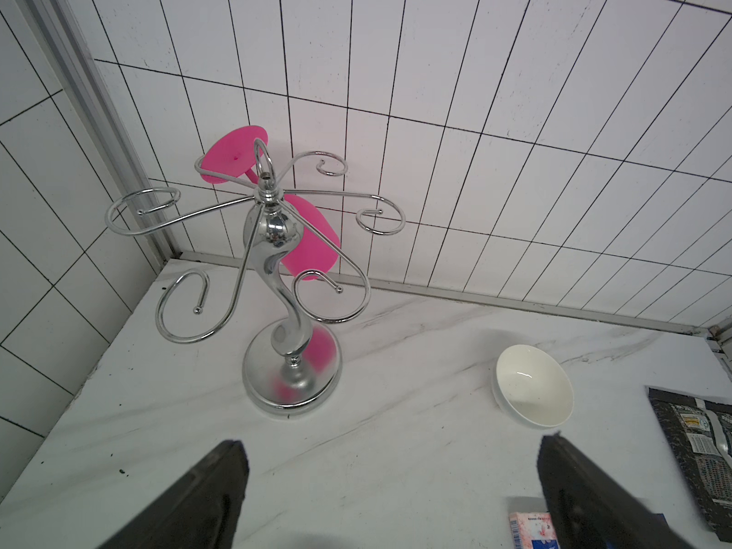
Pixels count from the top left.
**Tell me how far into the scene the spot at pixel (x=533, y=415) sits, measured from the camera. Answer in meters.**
0.46 meters.

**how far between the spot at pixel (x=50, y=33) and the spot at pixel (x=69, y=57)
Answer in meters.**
0.02 meters.

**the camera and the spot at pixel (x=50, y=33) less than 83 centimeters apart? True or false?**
True.

